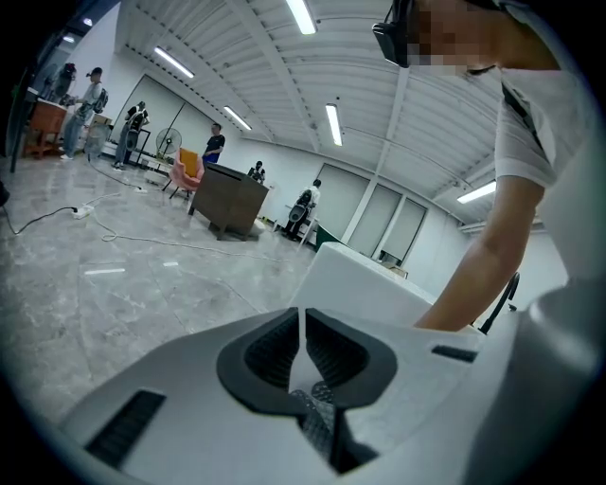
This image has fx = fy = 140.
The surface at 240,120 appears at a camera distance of 3.522 m.
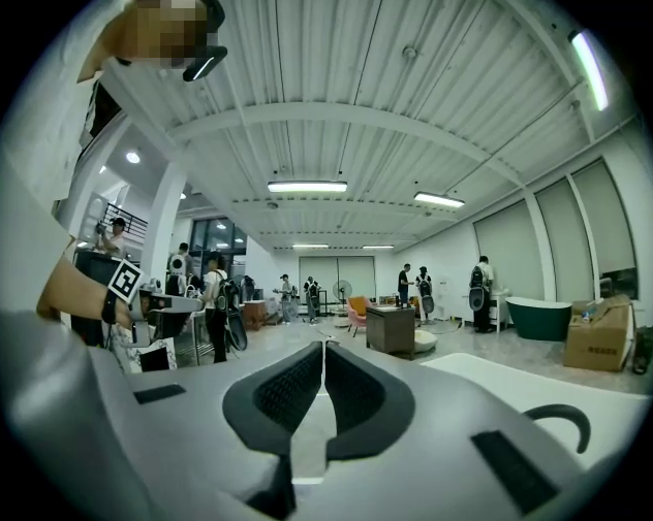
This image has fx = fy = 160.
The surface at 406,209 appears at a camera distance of 3.354 m.
